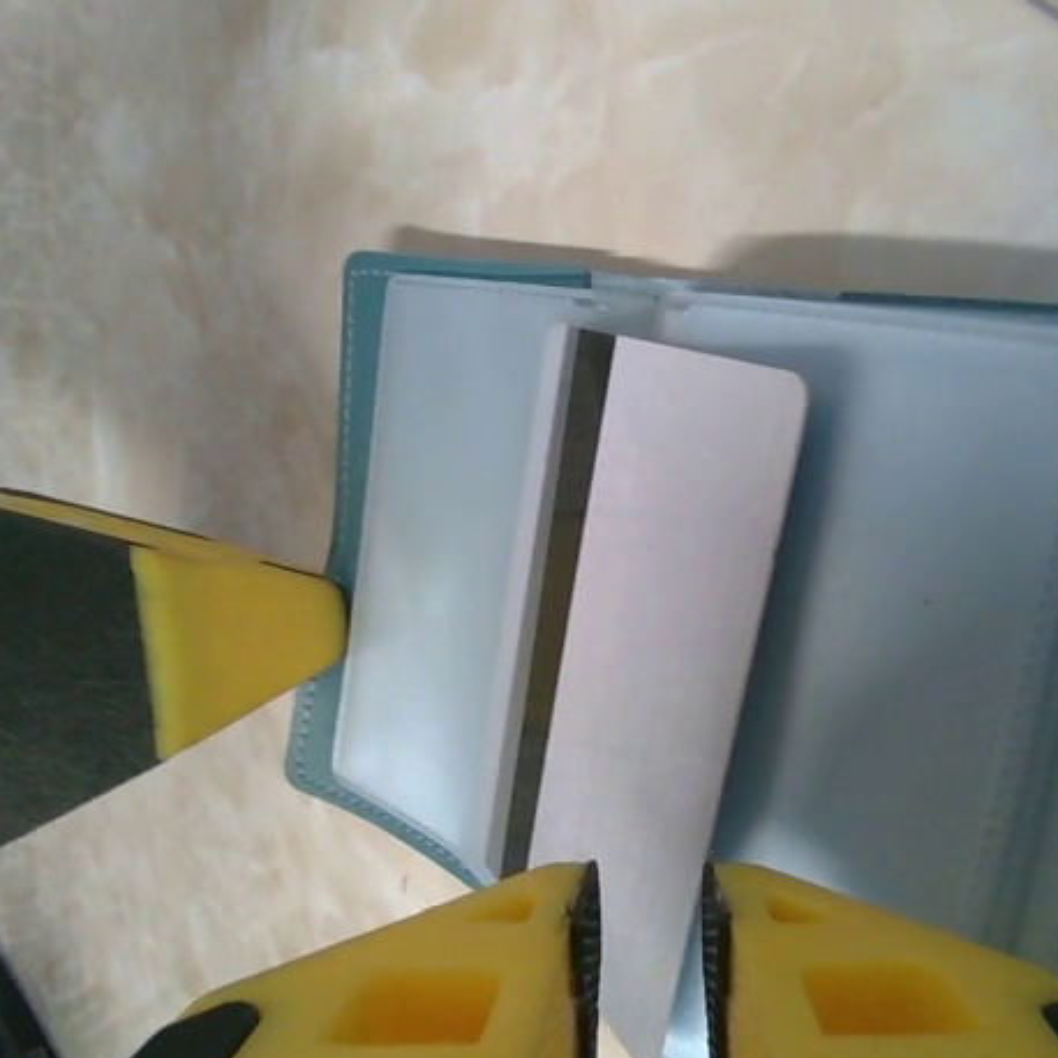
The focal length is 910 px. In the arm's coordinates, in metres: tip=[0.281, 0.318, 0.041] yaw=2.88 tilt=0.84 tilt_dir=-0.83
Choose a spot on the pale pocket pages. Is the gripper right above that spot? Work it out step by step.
Pale pocket pages: pixel (948, 624)
Where the gripper would land: (751, 863)
Offset right in the picture ≈ 0.024 m
Offset up in the picture ≈ 0.029 m
Picture right, in the arm's axes = (cos(yaw), sin(yaw)) = (cos(2.88), sin(2.88)) = (-0.966, 0.259)
Picture up, in the arm's axes = (-sin(yaw), cos(yaw)) = (-0.259, -0.966)
Move = offset right * picture right + offset up * picture up = 0.024 * (-0.966, 0.259) + 0.029 * (-0.259, -0.966) = (-0.031, -0.022) m
Goal = tip + move = (0.281, 0.318) + (-0.031, -0.022) = (0.250, 0.296) m
Length of the move = sqrt((-0.031)^2 + (-0.022)^2) = 0.038 m
Lined up (within 0.02 m)? 0.038 >= 0.02, so no
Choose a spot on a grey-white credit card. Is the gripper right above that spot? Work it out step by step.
Grey-white credit card: pixel (671, 624)
Where the gripper would land: (751, 863)
Offset right in the picture ≈ -0.009 m
Offset up in the picture ≈ 0.027 m
Picture right, in the arm's axes = (cos(yaw), sin(yaw)) = (cos(2.88), sin(2.88)) = (-0.966, 0.259)
Picture up, in the arm's axes = (-sin(yaw), cos(yaw)) = (-0.259, -0.966)
Move = offset right * picture right + offset up * picture up = -0.009 * (-0.966, 0.259) + 0.027 * (-0.259, -0.966) = (0.002, -0.028) m
Goal = tip + move = (0.281, 0.318) + (0.002, -0.028) = (0.283, 0.290) m
Length of the move = sqrt(0.002^2 + (-0.028)^2) = 0.028 m
Lined up (within 0.02 m)? 0.028 >= 0.02, so no
